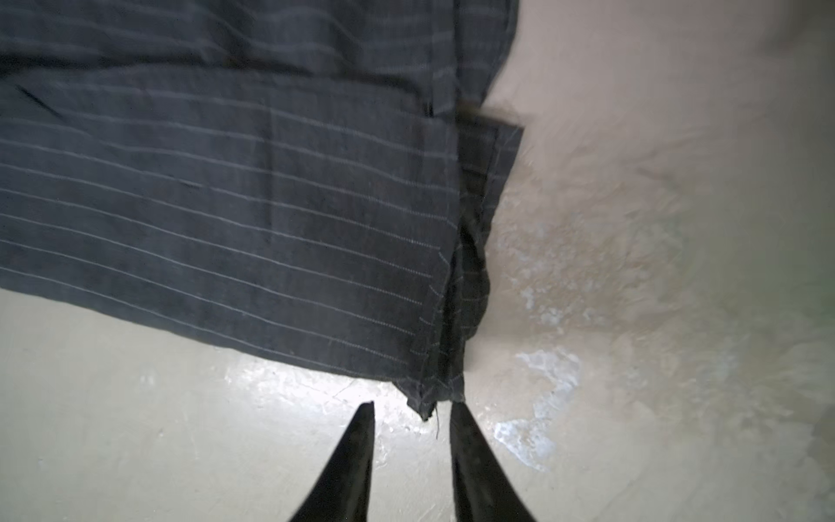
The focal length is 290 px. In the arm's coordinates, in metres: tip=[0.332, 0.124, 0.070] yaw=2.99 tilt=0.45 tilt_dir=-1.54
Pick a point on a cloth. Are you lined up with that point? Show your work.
Cloth: pixel (250, 180)
Where the gripper would land: (417, 370)
Gap right in the picture ≈ -0.070 m
Gap up in the picture ≈ 0.080 m
Picture right, in the arm's axes = (cos(yaw), sin(yaw)) = (cos(2.99), sin(2.99)) = (-0.989, 0.151)
Picture up, in the arm's axes = (-sin(yaw), cos(yaw)) = (-0.151, -0.989)
Move = gap right · picture right + gap up · picture up = -0.070 · (-0.989, 0.151) + 0.080 · (-0.151, -0.989) = (0.057, -0.090) m
New position = tip + move = (0.332, 0.124) + (0.057, -0.090) = (0.389, 0.034) m
Distance to move = √(0.057² + (-0.090)²) = 0.107 m
Lined up (within 0.02 m)? 0.107 ≥ 0.02, so no
